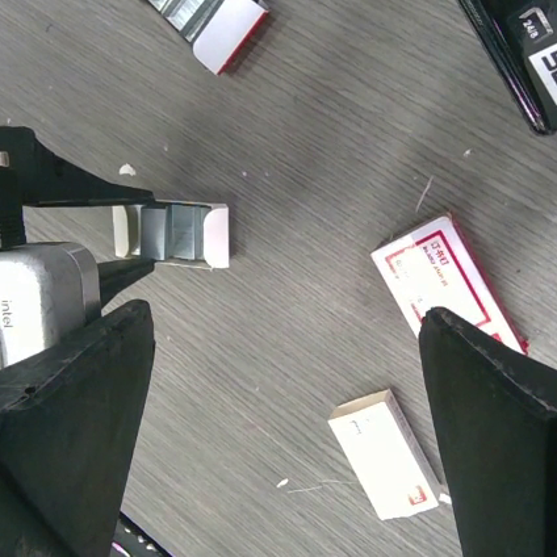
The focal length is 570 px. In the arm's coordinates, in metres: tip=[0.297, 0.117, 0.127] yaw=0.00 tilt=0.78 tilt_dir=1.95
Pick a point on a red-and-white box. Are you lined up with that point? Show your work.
Red-and-white box: at (427, 267)
Going straight down, the gripper lands at: (368, 254)
Error right in the picture ≈ 0.025 m
Error up in the picture ≈ -0.003 m
Picture right, in the arm's axes = (cos(yaw), sin(yaw)) = (cos(0.00), sin(0.00)) = (1.000, 0.000)
Picture up, in the arm's axes = (-sin(yaw), cos(yaw)) = (0.000, 1.000)
Move = error right × picture right + error up × picture up = 0.025 × (1.000, 0.000) + (-0.003) × (0.000, 1.000) = (0.025, -0.003) m
Goal = tip + move = (0.297, 0.117) + (0.025, -0.003) = (0.322, 0.114) m
Distance to move = √(0.025² + (-0.003)²) = 0.025 m
Lined up (within 0.02 m)? 0.025 ≥ 0.02, so no
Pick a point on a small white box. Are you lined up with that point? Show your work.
Small white box: at (369, 426)
Going straight down, the gripper lands at: (368, 254)
Error right in the picture ≈ 0.003 m
Error up in the picture ≈ -0.079 m
Picture right, in the arm's axes = (cos(yaw), sin(yaw)) = (cos(0.00), sin(0.00)) = (1.000, 0.000)
Picture up, in the arm's axes = (-sin(yaw), cos(yaw)) = (0.000, 1.000)
Move = error right × picture right + error up × picture up = 0.003 × (1.000, 0.000) + (-0.079) × (0.000, 1.000) = (0.003, -0.079) m
Goal = tip + move = (0.297, 0.117) + (0.003, -0.079) = (0.300, 0.038) m
Distance to move = √(0.003² + (-0.079)²) = 0.079 m
Lined up (within 0.02 m)? 0.079 ≥ 0.02, so no
